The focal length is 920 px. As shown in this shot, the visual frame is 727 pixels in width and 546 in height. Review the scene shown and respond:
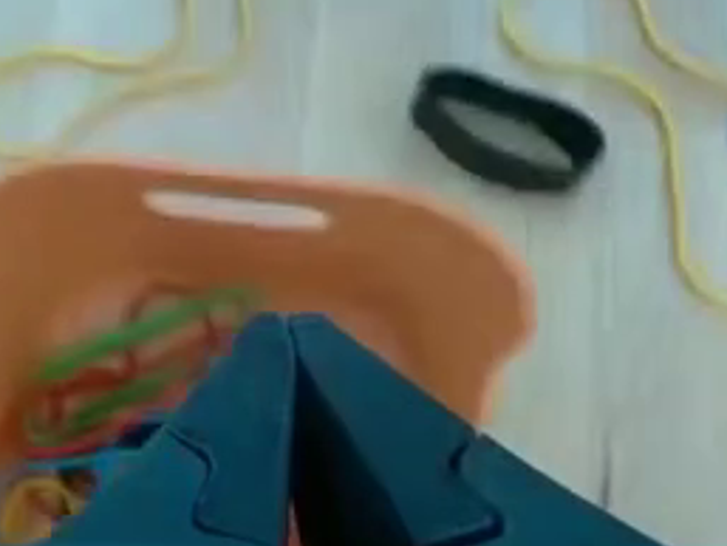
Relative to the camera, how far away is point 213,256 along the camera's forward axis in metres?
0.266

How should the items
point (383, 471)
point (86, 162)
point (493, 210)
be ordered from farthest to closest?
point (493, 210) → point (86, 162) → point (383, 471)

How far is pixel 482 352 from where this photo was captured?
0.242 m

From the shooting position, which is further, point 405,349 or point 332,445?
point 405,349

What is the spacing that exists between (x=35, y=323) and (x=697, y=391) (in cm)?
20.0

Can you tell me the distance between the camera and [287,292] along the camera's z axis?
288 millimetres

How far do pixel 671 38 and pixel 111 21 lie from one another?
191 mm

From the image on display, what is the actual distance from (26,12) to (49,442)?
15.1cm

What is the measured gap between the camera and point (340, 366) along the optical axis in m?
0.091

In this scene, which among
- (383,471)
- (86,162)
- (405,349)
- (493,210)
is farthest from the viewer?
(493,210)

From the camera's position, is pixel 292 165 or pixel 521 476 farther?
pixel 292 165

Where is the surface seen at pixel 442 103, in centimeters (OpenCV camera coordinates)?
(2.5, -5.6, 30.8)

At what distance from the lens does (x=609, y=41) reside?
327 millimetres

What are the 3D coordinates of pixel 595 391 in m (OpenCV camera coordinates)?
(0.067, 0.035, 0.299)

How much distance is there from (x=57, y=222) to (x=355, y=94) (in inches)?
4.69

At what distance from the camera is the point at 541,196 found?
12.25 inches

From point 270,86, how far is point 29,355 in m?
0.120

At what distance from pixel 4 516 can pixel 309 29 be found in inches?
7.38

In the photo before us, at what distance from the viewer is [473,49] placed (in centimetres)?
32.1

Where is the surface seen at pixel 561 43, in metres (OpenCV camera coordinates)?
(0.065, -0.078, 0.325)

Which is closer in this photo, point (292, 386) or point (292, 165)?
point (292, 386)

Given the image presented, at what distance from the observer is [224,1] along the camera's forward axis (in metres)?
0.315

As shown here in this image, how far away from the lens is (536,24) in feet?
1.070
